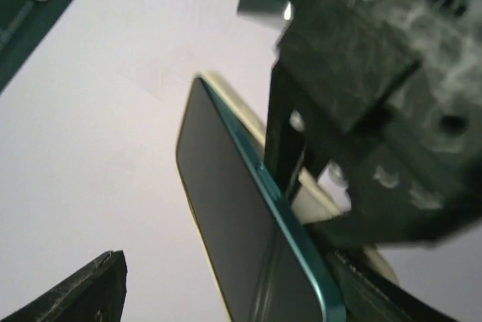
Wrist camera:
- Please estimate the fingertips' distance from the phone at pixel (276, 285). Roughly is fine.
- 2 centimeters
